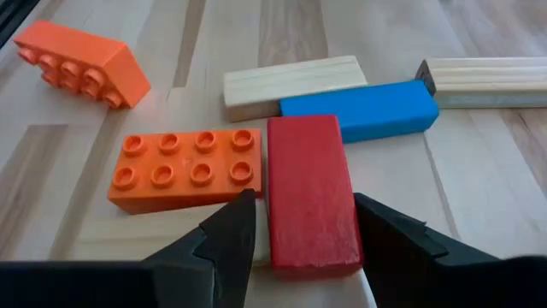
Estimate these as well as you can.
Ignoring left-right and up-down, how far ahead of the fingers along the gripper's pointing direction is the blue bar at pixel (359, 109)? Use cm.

4.0 cm or so.

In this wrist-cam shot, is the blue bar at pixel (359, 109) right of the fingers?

Yep.

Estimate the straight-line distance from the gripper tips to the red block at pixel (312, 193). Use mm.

I estimate 13 mm.

